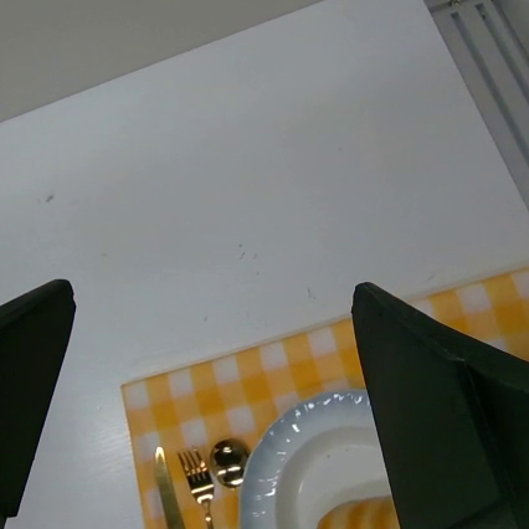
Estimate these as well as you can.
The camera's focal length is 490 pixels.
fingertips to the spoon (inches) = 14.7
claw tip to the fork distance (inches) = 15.7
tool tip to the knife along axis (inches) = 1.7
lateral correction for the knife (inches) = 2.5 left
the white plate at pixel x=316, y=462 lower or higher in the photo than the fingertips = lower
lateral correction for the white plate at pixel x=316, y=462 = right
